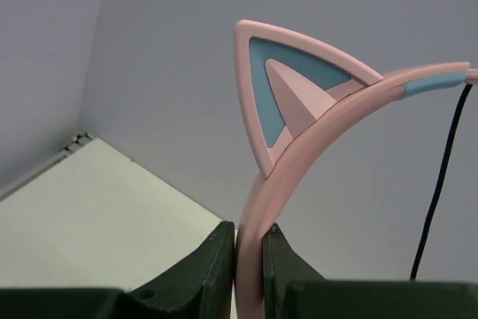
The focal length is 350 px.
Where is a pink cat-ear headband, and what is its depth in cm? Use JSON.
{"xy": [305, 91], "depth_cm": 11.5}
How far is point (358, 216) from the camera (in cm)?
64.7
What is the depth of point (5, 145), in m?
0.562
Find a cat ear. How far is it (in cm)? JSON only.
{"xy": [291, 76], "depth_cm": 11.5}
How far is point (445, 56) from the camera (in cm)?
46.1
